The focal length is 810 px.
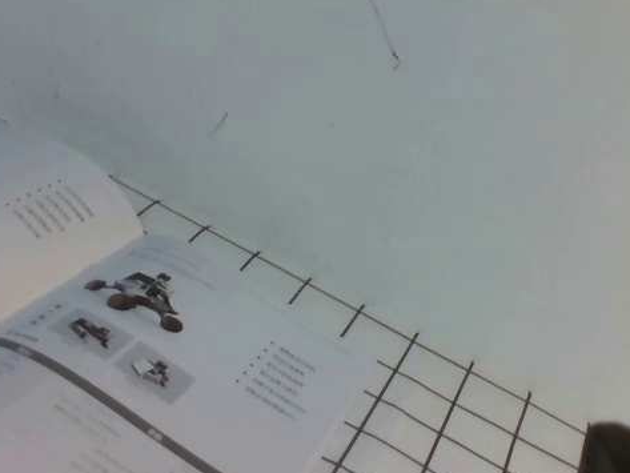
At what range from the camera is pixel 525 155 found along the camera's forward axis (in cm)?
56.6

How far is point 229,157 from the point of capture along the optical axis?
66.2cm

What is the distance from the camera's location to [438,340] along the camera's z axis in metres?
0.658

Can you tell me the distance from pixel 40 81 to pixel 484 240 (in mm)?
397

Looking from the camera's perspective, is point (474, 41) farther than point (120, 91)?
No

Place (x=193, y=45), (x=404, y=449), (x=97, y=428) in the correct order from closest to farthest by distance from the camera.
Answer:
1. (x=97, y=428)
2. (x=404, y=449)
3. (x=193, y=45)

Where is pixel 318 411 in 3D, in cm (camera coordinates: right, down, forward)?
(0.3, 11.8, 53.9)

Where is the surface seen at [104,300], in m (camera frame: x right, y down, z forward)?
(-0.143, 0.044, 0.551)

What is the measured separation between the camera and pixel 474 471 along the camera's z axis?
21.42 inches

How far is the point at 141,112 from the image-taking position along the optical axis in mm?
677

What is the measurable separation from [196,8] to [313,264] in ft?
0.725

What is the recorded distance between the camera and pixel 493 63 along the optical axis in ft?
1.794

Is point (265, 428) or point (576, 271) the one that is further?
point (576, 271)

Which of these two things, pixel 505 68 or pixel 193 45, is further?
pixel 193 45

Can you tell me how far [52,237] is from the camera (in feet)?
1.872

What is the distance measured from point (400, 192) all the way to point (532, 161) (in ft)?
0.333

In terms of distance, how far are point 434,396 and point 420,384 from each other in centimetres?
1.4

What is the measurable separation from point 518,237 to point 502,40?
0.144 metres

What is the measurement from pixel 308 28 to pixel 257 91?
0.066 metres

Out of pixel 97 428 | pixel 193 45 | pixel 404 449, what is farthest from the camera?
pixel 193 45

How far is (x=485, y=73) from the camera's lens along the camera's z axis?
55.2cm

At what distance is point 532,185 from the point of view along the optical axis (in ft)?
1.881

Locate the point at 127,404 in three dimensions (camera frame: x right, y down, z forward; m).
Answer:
(-0.112, 0.100, 0.481)
